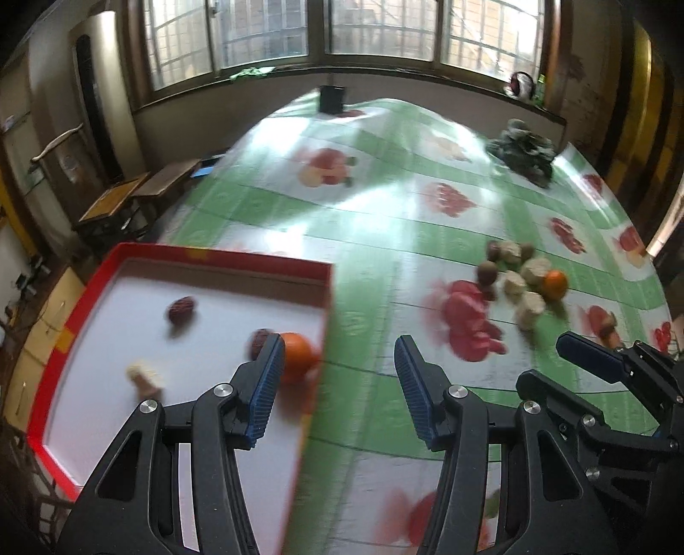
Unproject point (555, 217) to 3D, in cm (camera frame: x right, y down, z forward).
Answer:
(37.6, -10.7, 33.5)

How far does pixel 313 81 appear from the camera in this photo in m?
1.060

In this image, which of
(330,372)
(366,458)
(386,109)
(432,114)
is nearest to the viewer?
(366,458)

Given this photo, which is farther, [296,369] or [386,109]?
[386,109]

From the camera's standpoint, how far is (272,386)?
94 millimetres

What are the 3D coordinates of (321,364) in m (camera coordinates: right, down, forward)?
(-0.013, 0.064, 0.191)

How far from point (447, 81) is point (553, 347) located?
1309 millimetres

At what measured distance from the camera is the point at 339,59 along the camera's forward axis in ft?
3.416

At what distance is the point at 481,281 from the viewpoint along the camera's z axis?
0.238 metres

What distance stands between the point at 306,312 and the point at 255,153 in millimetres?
281

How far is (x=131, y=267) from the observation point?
0.241 m

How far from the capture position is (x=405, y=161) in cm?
40.2

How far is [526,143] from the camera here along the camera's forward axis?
0.417m

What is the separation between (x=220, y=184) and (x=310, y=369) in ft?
0.947

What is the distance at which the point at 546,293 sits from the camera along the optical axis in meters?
0.222

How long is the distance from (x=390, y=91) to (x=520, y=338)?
50.98 inches

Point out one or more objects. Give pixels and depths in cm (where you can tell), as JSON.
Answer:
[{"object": "tablecloth", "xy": [384, 205], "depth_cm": 32.8}, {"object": "windows", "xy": [334, 30]}]

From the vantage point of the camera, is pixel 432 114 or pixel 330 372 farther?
pixel 432 114
